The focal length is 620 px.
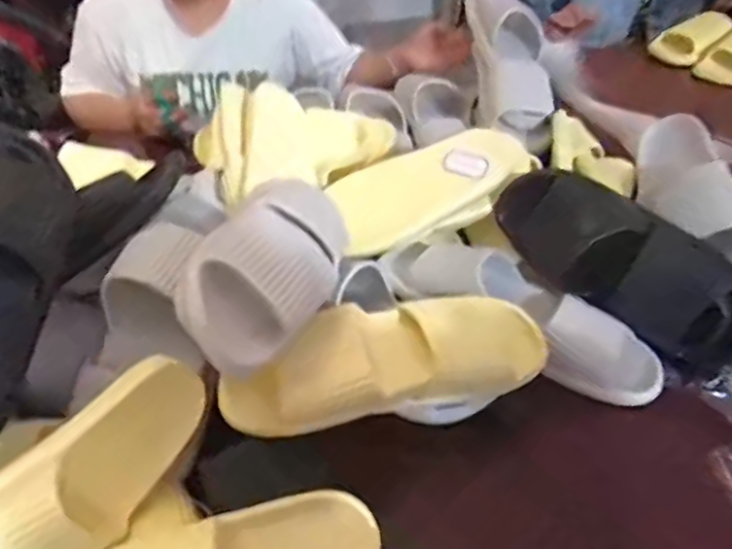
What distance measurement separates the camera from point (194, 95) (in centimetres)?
118.7

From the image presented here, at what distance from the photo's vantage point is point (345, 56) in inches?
49.25

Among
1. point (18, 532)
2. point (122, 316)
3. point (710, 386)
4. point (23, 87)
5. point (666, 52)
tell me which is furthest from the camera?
point (23, 87)

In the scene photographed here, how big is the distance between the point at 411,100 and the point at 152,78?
491 millimetres

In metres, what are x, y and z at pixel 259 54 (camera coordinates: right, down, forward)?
(-0.207, -0.424, 1.219)

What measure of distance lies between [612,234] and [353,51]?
30.18 inches

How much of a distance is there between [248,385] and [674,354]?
455 mm

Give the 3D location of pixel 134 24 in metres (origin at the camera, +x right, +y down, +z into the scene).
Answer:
(-0.415, -0.448, 1.133)

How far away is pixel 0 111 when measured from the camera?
252.0 cm

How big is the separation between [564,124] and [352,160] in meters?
0.314

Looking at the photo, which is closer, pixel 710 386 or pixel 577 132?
pixel 710 386

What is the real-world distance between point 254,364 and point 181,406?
0.075 m

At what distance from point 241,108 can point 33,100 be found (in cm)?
220.4

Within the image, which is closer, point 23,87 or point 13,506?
point 13,506

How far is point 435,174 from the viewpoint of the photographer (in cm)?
81.6

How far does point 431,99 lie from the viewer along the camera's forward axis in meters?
1.011

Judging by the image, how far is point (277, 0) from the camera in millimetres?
1180

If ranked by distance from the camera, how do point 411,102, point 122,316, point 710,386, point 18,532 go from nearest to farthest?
point 18,532 → point 122,316 → point 710,386 → point 411,102

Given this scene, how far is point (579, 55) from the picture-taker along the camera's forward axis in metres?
1.030

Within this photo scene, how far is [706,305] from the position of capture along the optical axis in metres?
0.637

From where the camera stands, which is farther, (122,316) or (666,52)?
(666,52)

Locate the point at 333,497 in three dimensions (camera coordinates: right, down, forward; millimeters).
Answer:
(-25, 177, 489)

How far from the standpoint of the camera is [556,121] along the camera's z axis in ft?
2.989
